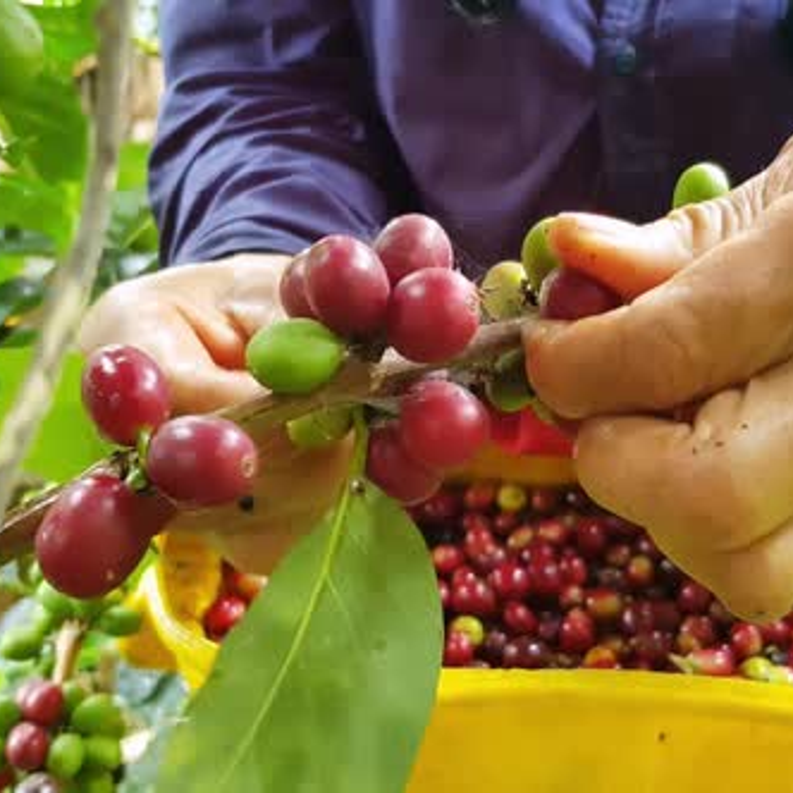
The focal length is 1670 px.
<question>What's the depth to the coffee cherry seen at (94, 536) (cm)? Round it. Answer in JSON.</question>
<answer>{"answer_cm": 20}</answer>
